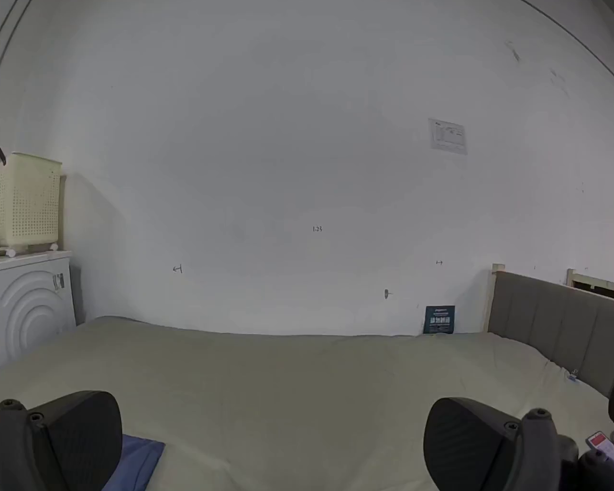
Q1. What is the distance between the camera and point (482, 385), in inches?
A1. 25.8 in

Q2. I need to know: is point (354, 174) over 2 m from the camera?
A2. no

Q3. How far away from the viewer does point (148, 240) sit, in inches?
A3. 45.3 in

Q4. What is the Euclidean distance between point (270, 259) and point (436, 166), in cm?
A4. 91.6 cm

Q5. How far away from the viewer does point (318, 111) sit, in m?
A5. 1.175 m

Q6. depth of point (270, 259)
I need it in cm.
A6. 118.5 cm

